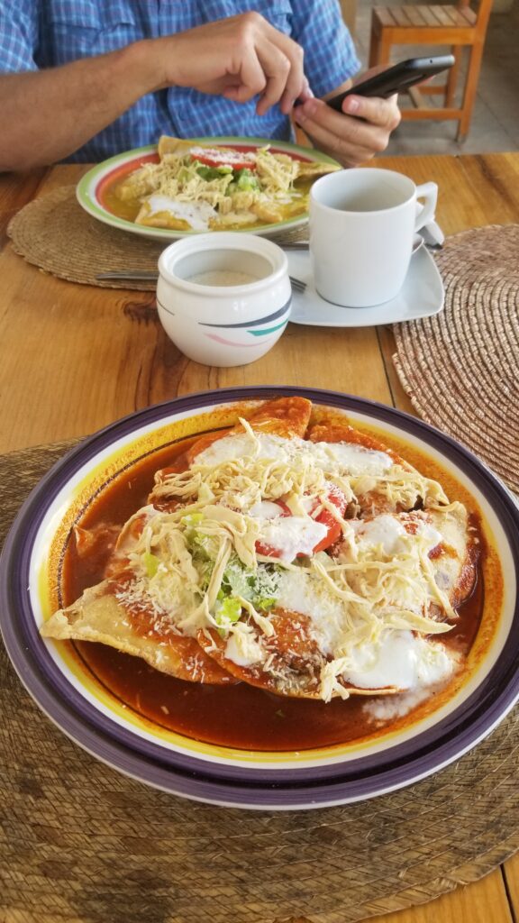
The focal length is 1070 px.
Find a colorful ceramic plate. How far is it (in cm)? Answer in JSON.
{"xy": [145, 155], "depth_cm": 116.2}
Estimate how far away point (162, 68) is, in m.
1.14
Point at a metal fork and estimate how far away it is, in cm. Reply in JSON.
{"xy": [154, 277], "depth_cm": 97.9}
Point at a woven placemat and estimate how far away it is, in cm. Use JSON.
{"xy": [87, 241], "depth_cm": 104.5}
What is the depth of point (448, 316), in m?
0.94
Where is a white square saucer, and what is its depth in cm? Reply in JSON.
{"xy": [392, 311], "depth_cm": 92.6}
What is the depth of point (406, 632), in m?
0.65
